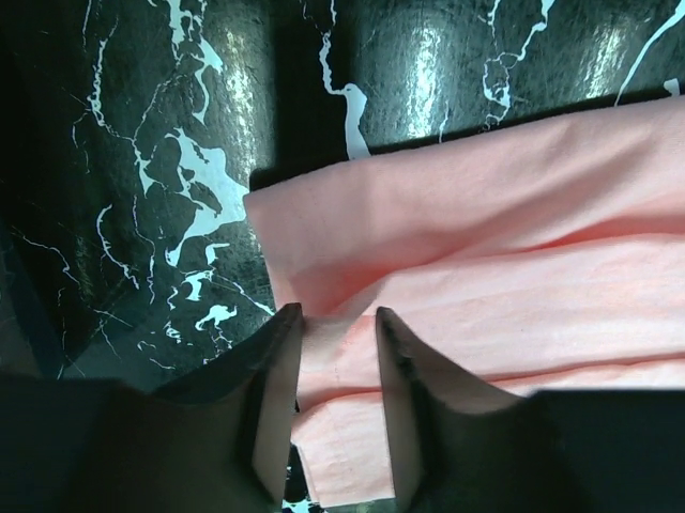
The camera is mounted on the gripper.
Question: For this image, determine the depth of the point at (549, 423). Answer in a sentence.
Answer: The estimated depth of the point at (549, 423) from the camera is 31 mm.

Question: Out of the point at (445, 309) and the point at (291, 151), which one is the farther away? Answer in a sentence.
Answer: Between the point at (445, 309) and the point at (291, 151), the one lying at greater depth is the point at (445, 309).

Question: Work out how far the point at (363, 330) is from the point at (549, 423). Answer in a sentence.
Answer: The point at (363, 330) and the point at (549, 423) sit about 161 mm from each other.

